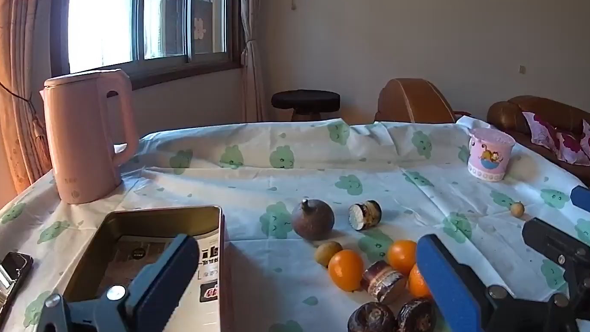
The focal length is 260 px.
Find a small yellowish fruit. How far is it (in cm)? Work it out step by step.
Location: (328, 251)
Opposite edges: (317, 263), (335, 241)
Apparent size = sqrt((335 - 317)^2 + (263 - 241)^2) = 28 px
Physical size ≈ 2.8 cm
Distance = focal length * physical size / apparent size = 260 * 2.8 / 28 = 26.0 cm
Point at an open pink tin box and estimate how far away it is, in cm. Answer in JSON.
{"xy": [124, 260], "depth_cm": 23.2}
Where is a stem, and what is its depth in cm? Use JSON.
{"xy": [305, 203], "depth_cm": 27.3}
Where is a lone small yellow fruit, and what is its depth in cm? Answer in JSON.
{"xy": [516, 209], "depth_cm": 30.7}
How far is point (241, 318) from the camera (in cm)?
19.3
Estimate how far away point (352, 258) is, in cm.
22.9
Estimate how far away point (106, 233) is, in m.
0.229
